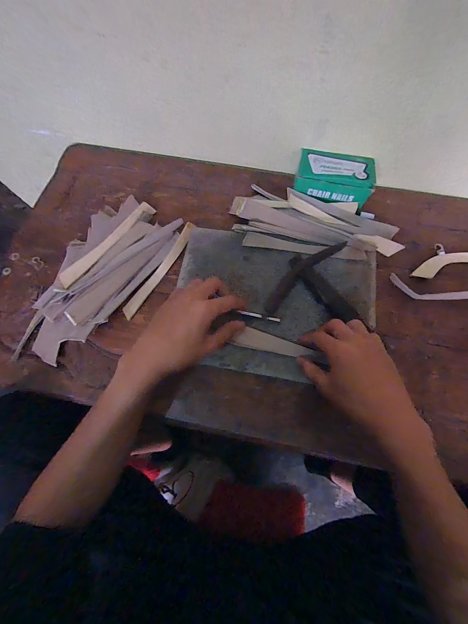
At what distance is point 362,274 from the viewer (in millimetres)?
360

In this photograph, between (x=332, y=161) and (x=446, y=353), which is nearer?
(x=446, y=353)

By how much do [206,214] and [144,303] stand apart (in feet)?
0.610

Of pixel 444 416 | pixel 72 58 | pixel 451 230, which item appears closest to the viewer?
pixel 444 416

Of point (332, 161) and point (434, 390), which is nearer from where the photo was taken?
point (434, 390)

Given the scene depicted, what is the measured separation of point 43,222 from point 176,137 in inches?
10.81

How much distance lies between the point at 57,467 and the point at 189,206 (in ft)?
1.302

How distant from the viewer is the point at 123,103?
394mm

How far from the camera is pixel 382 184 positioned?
42.0 centimetres

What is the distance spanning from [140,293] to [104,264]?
7.0cm

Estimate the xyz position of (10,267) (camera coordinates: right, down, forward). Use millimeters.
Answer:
(-365, -73, 391)

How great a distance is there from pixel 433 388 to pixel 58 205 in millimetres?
657

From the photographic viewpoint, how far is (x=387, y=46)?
0.298 meters

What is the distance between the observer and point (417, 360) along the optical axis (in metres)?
0.337

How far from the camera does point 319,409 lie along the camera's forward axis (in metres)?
0.303

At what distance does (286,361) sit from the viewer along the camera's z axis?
1.055ft

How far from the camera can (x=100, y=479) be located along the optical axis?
26.7 centimetres

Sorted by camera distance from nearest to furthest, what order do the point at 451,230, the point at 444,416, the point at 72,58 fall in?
1. the point at 444,416
2. the point at 72,58
3. the point at 451,230

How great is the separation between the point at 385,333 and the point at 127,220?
1.413ft

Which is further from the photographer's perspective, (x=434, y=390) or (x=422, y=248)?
(x=422, y=248)

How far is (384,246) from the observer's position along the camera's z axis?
0.367m

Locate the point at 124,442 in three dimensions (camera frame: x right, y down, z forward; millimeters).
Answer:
(-125, 150, 274)

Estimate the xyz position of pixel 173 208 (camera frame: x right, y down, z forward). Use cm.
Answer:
(-10.3, -17.8, 41.1)
